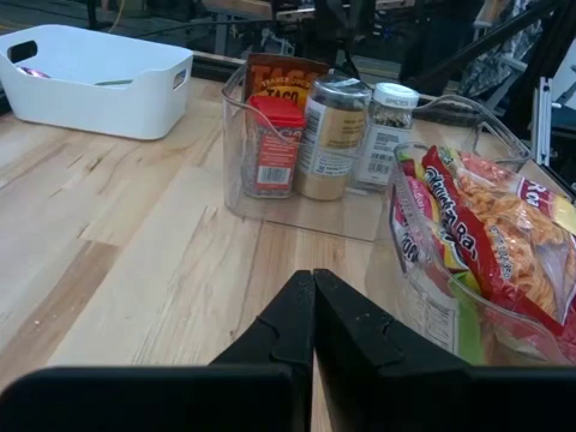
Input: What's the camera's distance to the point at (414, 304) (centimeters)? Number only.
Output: 20.9
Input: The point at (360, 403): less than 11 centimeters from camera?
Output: Yes.
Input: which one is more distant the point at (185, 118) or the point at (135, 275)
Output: point at (185, 118)
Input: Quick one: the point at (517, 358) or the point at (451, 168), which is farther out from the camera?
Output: point at (451, 168)
